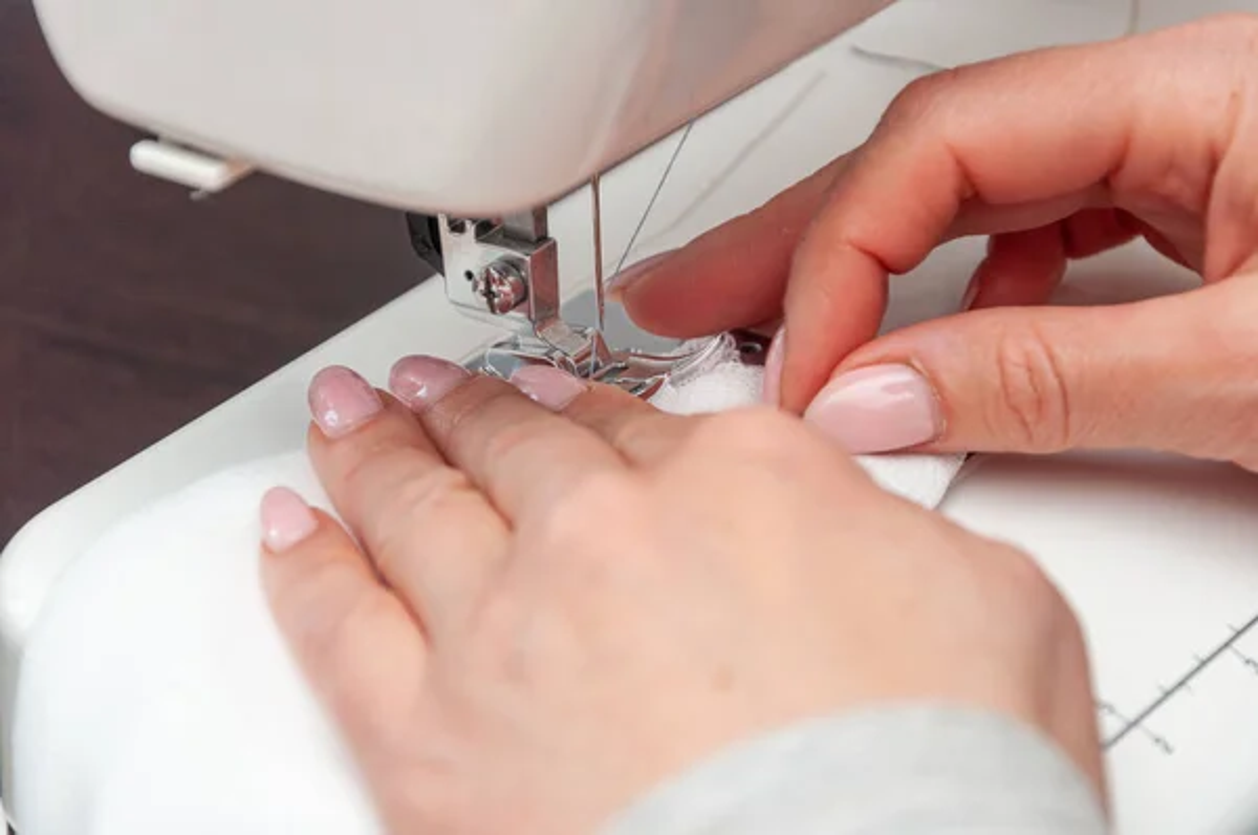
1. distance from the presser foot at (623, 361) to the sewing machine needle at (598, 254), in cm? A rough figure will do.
2 cm
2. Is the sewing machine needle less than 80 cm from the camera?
yes
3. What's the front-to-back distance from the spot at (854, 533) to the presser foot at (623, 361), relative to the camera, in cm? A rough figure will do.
7 cm
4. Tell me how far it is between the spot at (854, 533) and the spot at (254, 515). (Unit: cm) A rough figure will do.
8 cm
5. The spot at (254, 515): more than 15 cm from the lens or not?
yes
